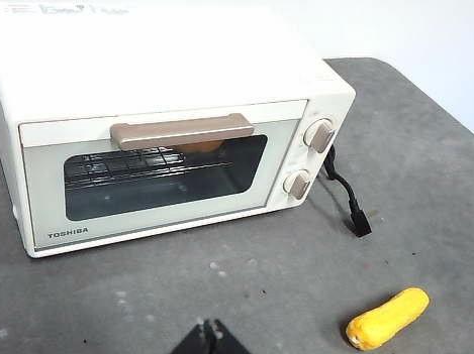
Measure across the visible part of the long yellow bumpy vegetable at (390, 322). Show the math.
Real size: about 3.3 cm
Opposite edges: (381, 306), (396, 332)
Apparent size = sqrt((396 - 381)^2 + (332 - 306)^2) = 30 px
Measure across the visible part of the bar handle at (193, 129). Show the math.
Real size: about 13.6 cm
Opposite edges: (111, 137), (251, 125)
Apparent size = sqrt((251 - 111)^2 + (137 - 125)^2) = 141 px
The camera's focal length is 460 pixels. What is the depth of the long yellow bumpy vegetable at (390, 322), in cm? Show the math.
Distance = focal length * real size / apparent size = 460 * 3.3 / 30 = 50.6 cm
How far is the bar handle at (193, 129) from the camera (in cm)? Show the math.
Distance = focal length * real size / apparent size = 460 * 13.6 / 141 = 44.4 cm
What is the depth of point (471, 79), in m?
1.328
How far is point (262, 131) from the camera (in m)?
0.494
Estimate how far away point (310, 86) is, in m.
0.492
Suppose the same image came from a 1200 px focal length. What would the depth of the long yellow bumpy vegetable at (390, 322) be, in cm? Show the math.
Distance = focal length * real size / apparent size = 1200 * 3.3 / 30 = 132.0 cm
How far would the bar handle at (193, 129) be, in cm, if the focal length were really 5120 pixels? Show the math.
Distance = focal length * real size / apparent size = 5120 * 13.6 / 141 = 493.8 cm
